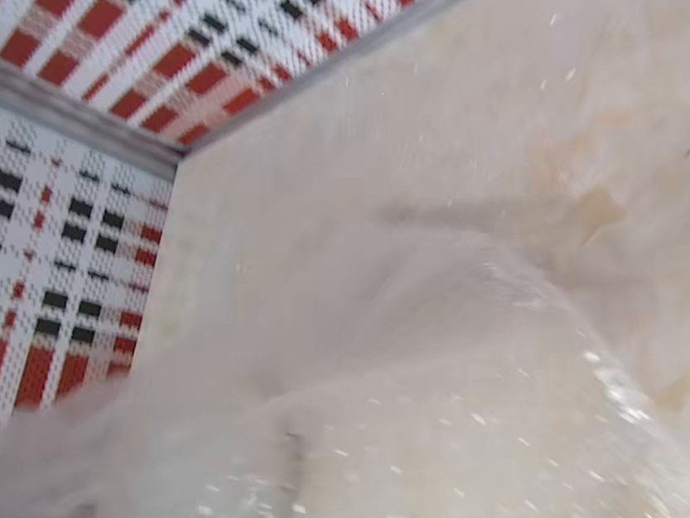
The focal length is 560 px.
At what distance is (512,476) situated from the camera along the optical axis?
0.898ft

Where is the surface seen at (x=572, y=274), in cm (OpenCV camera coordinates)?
(12.3, 0.6, 28.7)

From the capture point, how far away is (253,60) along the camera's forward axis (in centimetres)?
68.1

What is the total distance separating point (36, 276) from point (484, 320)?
2.012 feet

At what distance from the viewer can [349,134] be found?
517 mm

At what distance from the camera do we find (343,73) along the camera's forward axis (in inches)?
22.04

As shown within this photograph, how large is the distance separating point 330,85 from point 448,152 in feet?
0.654

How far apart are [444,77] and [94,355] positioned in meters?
0.563

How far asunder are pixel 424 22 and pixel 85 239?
0.516 meters

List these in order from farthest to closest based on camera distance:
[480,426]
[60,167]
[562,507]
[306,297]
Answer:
[60,167]
[306,297]
[480,426]
[562,507]

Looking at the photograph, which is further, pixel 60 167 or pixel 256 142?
pixel 60 167

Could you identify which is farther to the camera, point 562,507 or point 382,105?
point 382,105

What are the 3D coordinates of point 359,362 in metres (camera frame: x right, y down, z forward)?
(0.012, 0.068, 0.404)

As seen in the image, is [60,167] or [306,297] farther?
[60,167]

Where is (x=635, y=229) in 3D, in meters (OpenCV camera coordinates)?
(0.149, -0.017, 0.266)

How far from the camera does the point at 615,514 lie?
223mm

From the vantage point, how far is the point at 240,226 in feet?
2.037

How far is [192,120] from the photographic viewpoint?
810 millimetres

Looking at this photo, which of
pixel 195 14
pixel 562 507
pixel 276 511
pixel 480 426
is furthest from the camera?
pixel 195 14

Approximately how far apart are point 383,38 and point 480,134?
205mm

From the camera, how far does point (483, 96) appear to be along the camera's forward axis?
15.63 inches

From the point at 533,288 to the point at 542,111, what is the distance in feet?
0.370

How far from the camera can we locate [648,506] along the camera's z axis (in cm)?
21.1
